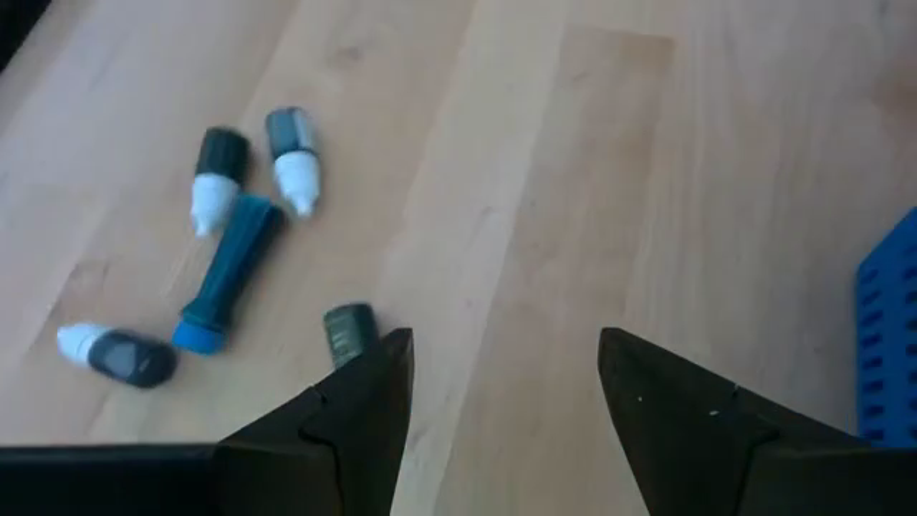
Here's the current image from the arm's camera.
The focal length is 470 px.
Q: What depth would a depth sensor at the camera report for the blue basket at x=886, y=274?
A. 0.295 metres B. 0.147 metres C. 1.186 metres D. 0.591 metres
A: B. 0.147 metres
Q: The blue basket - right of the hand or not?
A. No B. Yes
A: B. Yes
